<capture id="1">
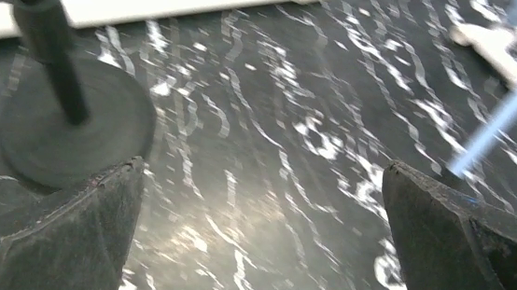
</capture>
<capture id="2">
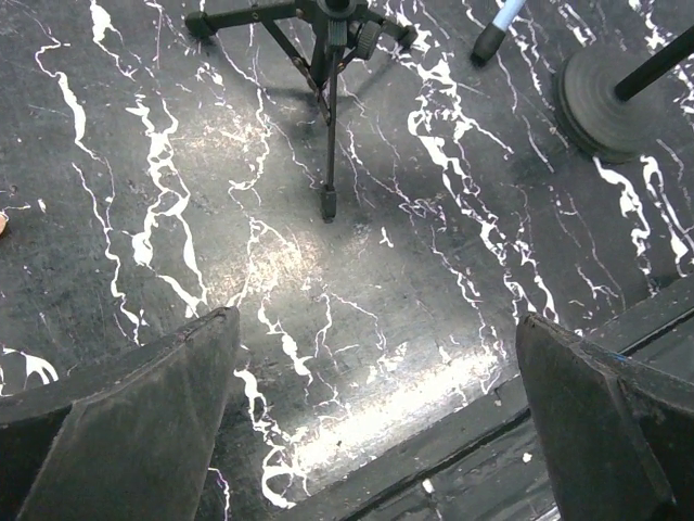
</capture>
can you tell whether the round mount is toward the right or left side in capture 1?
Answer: left
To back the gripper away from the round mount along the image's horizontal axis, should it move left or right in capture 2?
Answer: left
